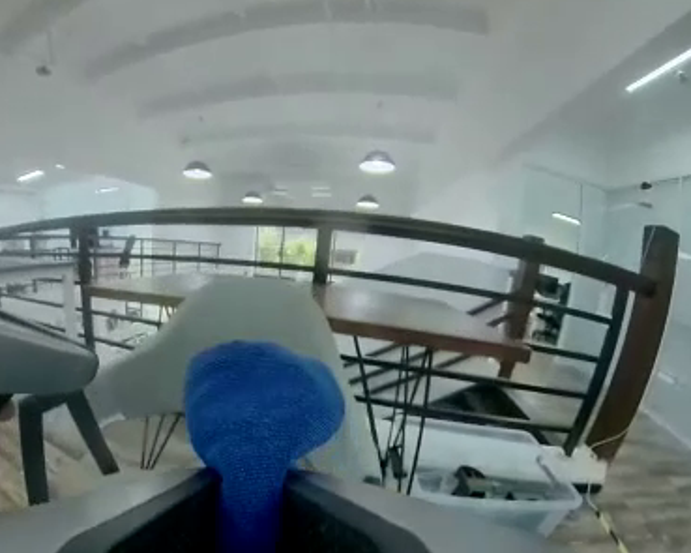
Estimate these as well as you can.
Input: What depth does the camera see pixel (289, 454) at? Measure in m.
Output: ~0.085 metres
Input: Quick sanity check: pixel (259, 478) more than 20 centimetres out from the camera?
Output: nope
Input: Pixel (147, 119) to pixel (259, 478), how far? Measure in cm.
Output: ~622.5 centimetres
